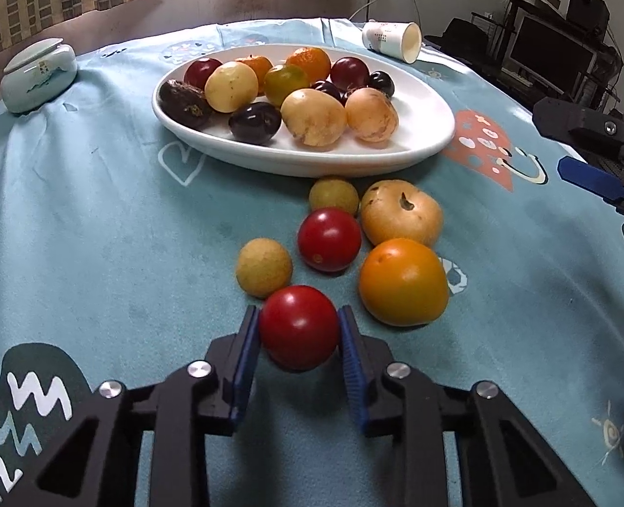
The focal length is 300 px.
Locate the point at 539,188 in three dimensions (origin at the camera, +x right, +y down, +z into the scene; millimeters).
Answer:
(220, -58, 222)

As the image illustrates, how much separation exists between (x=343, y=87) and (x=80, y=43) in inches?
40.59

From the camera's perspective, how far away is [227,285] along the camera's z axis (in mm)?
138

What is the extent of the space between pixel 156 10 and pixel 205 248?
103.8 centimetres

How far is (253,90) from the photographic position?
7.10 inches

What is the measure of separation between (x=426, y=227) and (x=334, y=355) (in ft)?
0.244

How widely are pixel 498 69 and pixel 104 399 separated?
1356 millimetres

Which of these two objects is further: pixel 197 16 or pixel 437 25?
pixel 437 25

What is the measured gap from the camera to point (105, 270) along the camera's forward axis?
13.2 cm

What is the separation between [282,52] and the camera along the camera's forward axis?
0.294 meters

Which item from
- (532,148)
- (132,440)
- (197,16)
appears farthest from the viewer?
(197,16)

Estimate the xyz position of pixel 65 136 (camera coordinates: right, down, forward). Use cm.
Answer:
(-23.8, -11.0, 20.0)

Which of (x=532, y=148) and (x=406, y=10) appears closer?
(x=532, y=148)

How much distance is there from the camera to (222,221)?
161 millimetres

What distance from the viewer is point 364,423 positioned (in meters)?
0.069

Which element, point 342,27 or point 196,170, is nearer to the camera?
point 196,170

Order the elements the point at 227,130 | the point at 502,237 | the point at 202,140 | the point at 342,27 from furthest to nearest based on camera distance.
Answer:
the point at 342,27, the point at 227,130, the point at 502,237, the point at 202,140

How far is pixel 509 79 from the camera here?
0.802 meters

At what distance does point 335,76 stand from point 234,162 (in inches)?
6.67

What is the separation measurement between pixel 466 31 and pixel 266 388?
1367 mm

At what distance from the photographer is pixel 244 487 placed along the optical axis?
0.085 metres

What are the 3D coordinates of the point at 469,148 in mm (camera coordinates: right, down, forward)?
(152, -97, 245)

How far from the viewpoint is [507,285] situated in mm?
155
